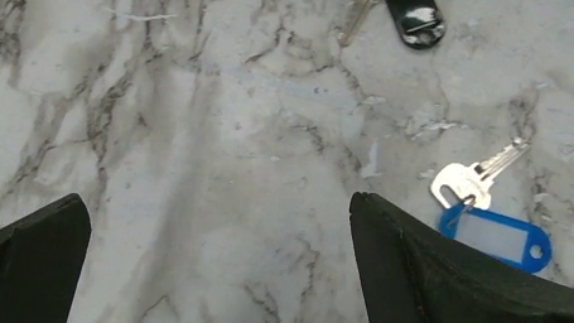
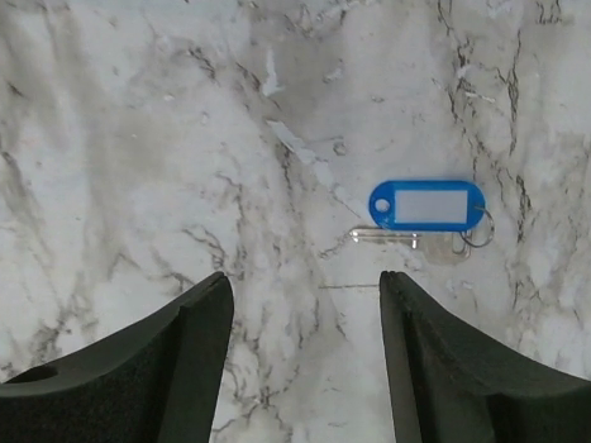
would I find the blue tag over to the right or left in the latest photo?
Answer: Right.
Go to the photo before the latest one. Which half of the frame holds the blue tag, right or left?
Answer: Right.
